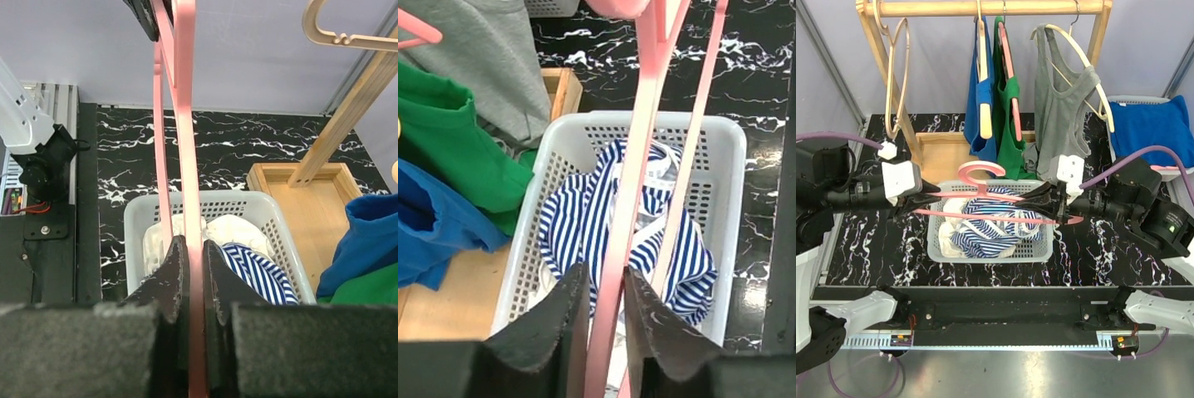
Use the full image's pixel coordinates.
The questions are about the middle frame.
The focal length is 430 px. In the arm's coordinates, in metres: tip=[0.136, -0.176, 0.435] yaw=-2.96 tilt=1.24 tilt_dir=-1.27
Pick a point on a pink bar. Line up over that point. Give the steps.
Pink bar: at (638, 161)
Spot straight below the gripper: (609, 277)
Offset right in the image ≈ 0.015 m
Offset up in the image ≈ 0.034 m
Image right, in the arm's axes = (cos(yaw), sin(yaw)) = (cos(-2.96), sin(-2.96)) = (-0.984, -0.181)
Image up, in the arm's axes = (-sin(yaw), cos(yaw)) = (0.181, -0.984)
Move = offset right × image right + offset up × image up = 0.015 × (-0.984, -0.181) + 0.034 × (0.181, -0.984) = (-0.009, -0.036) m
New position = tip + move = (0.136, -0.176) + (-0.009, -0.036) = (0.127, -0.212) m
Length of the move = √((-0.009)² + (-0.036)²) = 0.037 m
Already lined up (within 0.02 m)? 0.037 ≥ 0.02, so no
